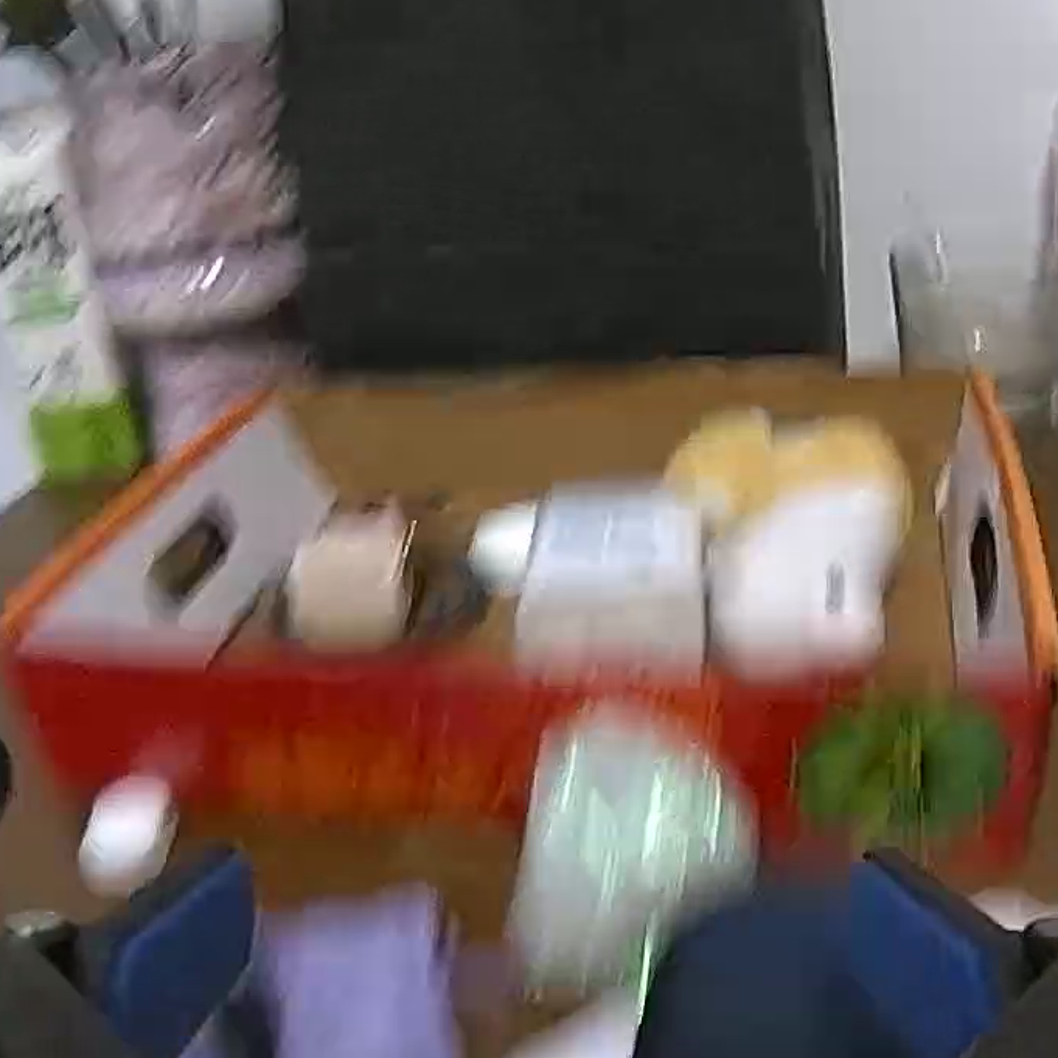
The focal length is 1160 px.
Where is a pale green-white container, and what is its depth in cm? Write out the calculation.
Pixel: (631, 839)
Opposite edges: (615, 992), (660, 723)
Size in the image = √((660 − 615)² + (992 − 723)²) = 273 px
Real size ≈ 6.7 cm
Distance from the camera = focal length × real size / size in the image = 1160 × 6.7 / 273 = 28.5 cm
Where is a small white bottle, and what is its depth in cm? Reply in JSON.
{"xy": [129, 831], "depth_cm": 34.7}
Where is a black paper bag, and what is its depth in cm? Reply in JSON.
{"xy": [553, 93], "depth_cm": 47.2}
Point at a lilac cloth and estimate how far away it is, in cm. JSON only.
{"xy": [367, 1041], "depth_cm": 27.0}
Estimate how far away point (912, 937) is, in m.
0.12
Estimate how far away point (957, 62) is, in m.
0.51
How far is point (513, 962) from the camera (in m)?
0.29
